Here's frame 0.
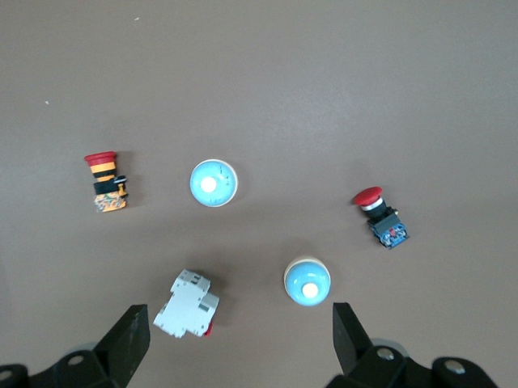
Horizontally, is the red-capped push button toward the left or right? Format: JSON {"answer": "right"}
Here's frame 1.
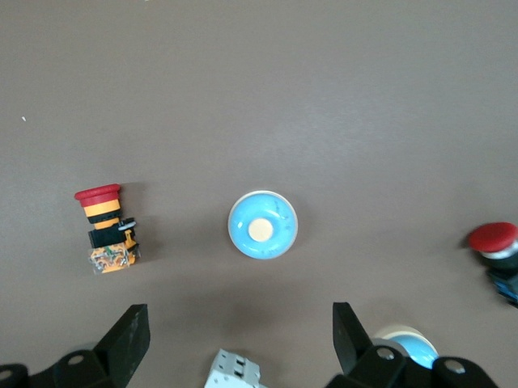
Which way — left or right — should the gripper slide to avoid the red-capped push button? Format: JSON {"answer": "right"}
